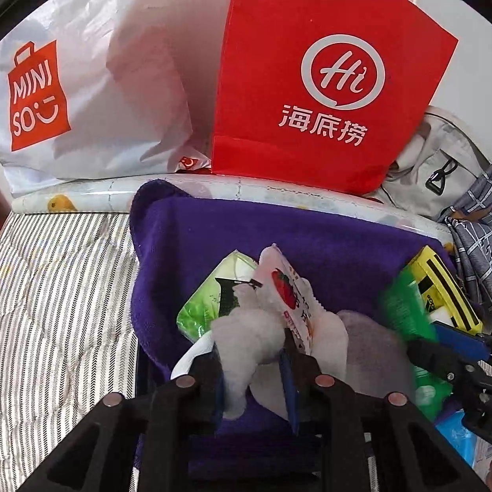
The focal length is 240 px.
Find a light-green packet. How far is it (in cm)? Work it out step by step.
Pixel: (202, 303)
Edge pixels: (184, 335), (250, 257)
Span in the image = √((250 − 184)² + (335 − 257)²) = 102 px
True span ≈ 7.5 cm
Depth = focal length × true span / span in the image = 240 × 7.5 / 102 = 17.6 cm
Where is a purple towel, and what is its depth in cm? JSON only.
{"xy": [178, 245], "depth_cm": 19.0}
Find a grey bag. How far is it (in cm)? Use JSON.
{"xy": [439, 166], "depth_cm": 25.0}
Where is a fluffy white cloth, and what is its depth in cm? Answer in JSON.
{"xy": [250, 335], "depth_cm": 9.6}
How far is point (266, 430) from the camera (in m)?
0.150
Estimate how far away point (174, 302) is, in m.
0.168
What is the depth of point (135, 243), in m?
0.180
